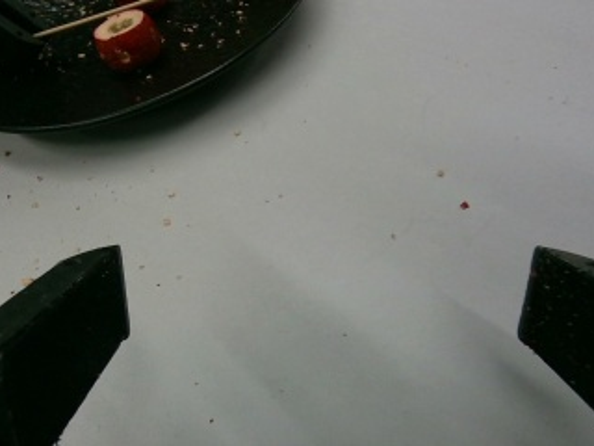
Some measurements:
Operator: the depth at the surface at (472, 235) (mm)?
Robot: 129 millimetres from the camera.
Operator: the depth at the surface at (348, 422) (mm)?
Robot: 105 millimetres from the camera.
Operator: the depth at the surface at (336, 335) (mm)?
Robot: 118 millimetres from the camera.
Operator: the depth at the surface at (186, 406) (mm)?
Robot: 114 millimetres from the camera.
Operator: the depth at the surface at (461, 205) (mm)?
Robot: 136 millimetres from the camera.
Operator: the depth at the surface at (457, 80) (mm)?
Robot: 170 millimetres from the camera.
